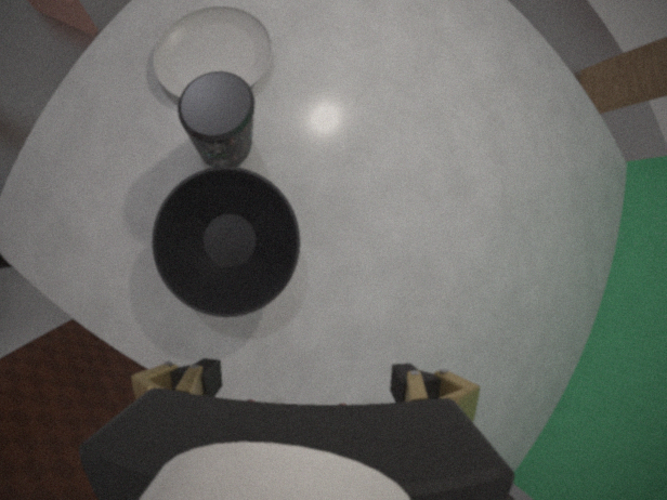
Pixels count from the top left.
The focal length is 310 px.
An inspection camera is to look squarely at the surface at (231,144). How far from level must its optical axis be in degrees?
0 degrees
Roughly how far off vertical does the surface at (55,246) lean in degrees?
90 degrees
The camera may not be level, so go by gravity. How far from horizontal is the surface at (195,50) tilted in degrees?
0 degrees
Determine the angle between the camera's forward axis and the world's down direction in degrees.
16 degrees
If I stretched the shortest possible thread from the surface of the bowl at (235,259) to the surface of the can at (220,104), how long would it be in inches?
0.5 in
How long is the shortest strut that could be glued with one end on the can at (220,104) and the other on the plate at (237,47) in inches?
0.7 in
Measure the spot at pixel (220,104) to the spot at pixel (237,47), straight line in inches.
7.1 in
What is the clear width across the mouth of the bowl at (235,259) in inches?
5.4 in
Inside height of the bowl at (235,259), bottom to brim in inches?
2.8 in
